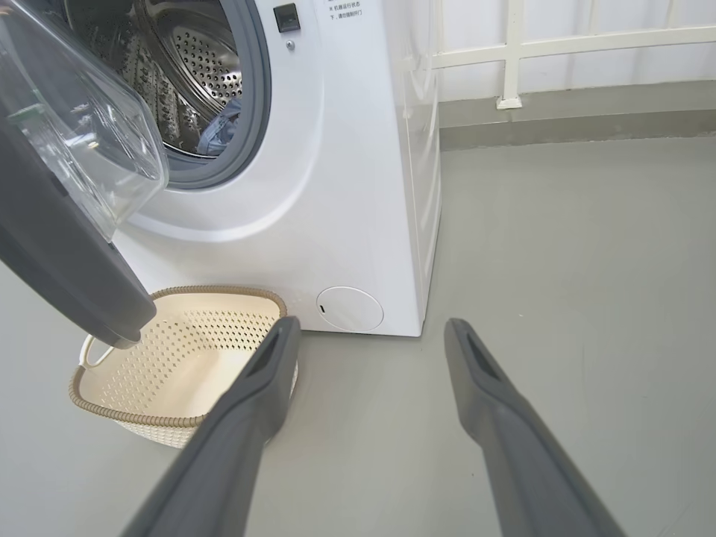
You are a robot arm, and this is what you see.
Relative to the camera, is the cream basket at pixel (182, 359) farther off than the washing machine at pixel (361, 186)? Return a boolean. true
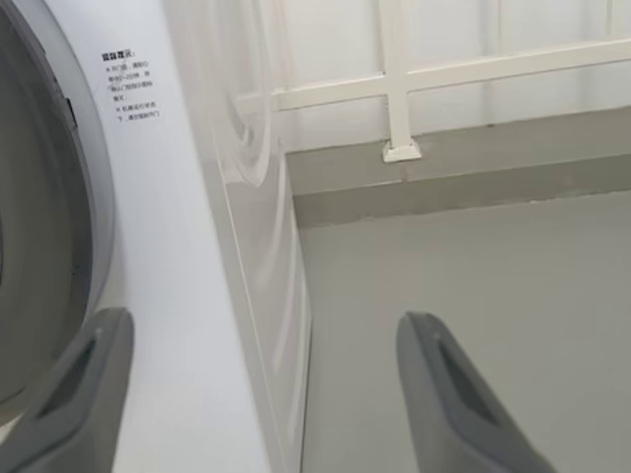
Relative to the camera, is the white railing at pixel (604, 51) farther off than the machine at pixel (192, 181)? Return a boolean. true
